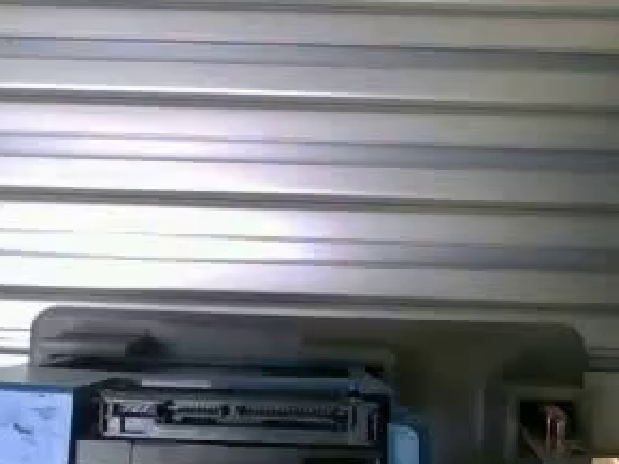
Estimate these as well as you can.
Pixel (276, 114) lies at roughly 34.4 centimetres from the camera.
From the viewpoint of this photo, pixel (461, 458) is 32.9 centimetres away.
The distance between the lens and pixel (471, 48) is 34.6 centimetres.
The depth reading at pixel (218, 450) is 18.0 centimetres.
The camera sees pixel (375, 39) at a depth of 34.6 centimetres.
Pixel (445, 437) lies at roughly 33.0 centimetres from the camera.
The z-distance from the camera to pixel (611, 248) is 34.1 centimetres.
